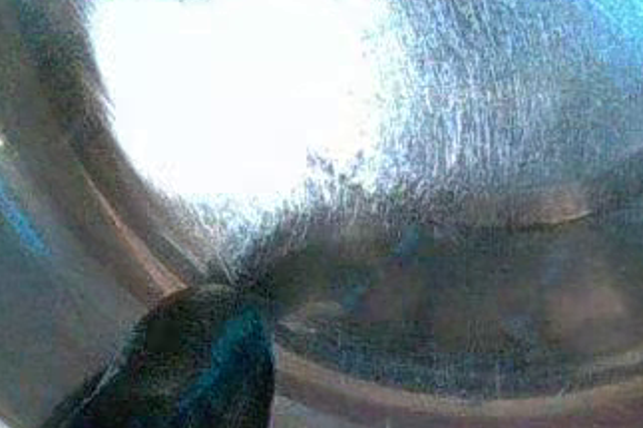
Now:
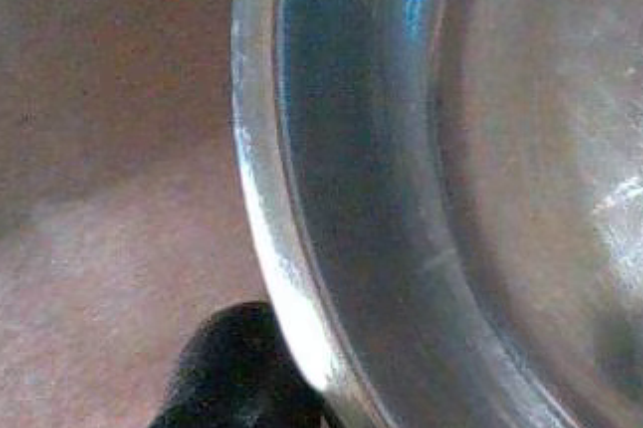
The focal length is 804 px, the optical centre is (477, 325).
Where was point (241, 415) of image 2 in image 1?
on the gripper
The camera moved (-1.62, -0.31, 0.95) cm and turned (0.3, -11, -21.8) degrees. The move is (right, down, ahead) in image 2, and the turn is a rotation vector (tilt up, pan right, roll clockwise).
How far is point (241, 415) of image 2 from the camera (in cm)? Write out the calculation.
In image 1: it moves with the camera, so can't triangulate
Depth by eye ≈ 7.6 cm
